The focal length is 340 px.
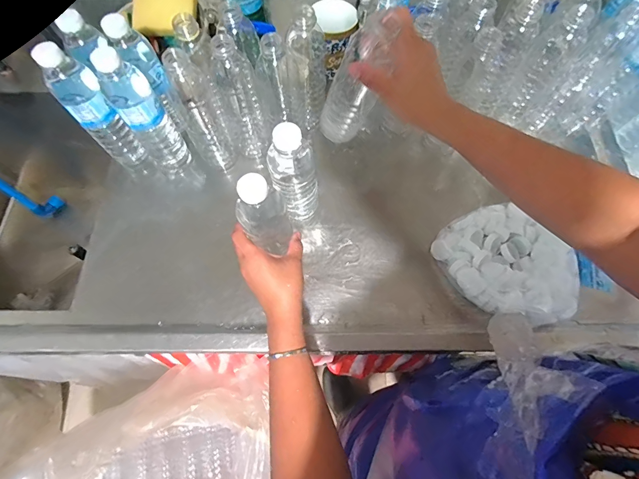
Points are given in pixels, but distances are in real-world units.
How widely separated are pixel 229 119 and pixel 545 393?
1.786ft

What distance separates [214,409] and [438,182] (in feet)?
2.281

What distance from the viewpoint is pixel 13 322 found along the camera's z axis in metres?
0.498

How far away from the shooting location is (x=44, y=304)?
82.7 centimetres

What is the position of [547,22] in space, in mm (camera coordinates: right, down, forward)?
(342, -326, 508)

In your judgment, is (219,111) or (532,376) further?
(219,111)

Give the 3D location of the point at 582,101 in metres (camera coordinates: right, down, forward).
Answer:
(0.440, -0.231, 0.566)

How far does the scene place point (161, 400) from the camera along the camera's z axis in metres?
0.810

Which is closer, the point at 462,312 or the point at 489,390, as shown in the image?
the point at 489,390

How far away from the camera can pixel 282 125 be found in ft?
1.206

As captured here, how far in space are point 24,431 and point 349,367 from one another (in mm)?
997

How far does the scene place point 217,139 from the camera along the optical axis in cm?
57.5

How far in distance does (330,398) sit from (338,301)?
2.669 ft

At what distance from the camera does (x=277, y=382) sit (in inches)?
14.80

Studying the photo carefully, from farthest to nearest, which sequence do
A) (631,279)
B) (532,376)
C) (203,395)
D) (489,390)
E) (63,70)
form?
(203,395) > (63,70) > (631,279) > (489,390) > (532,376)

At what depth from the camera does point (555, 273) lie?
1.526 ft

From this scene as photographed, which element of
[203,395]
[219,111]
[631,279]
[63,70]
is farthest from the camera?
[203,395]

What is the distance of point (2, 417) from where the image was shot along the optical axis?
94.9 cm

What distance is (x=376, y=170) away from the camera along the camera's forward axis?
63.6 cm

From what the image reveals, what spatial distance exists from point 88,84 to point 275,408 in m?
0.481

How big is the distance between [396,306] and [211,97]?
0.434 metres

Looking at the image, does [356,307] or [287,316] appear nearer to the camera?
[287,316]

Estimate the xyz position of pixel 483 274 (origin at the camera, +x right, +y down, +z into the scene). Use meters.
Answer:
(0.236, 0.050, 0.488)
